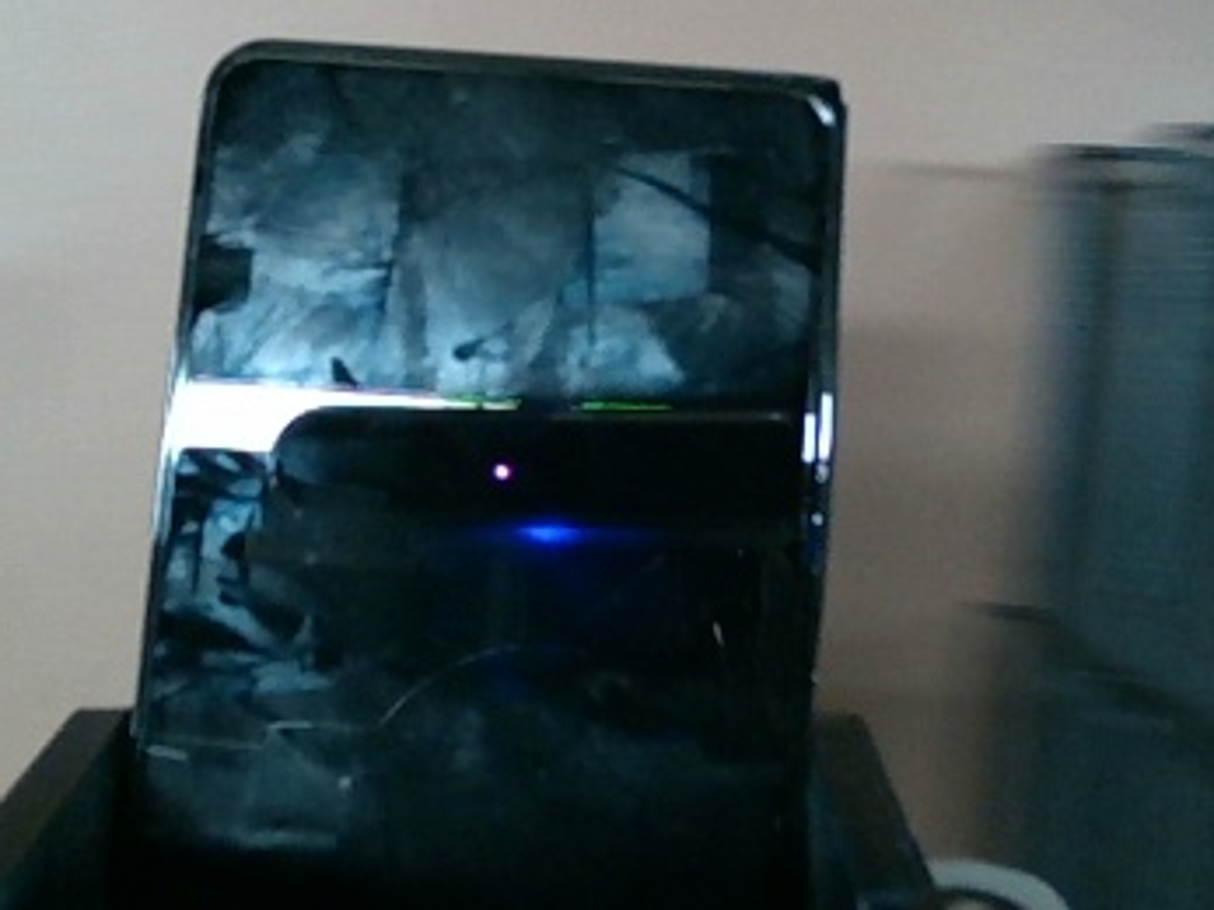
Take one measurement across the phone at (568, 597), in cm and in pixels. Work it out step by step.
Real size ≈ 7.1 cm
Endpoints: (155, 569), (818, 615)
Size in the image = √((818 − 155)² + (615 − 569)²) = 665 px
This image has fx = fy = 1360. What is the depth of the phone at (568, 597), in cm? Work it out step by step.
Distance = focal length × real size / size in the image = 1360 × 7.1 / 665 = 14.5 cm
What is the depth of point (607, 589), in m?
0.144
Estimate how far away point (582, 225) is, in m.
0.149
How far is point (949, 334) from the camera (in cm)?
39.3
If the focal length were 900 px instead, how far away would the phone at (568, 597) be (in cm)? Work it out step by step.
Distance = focal length × real size / size in the image = 900 × 7.1 / 665 = 9.6 cm
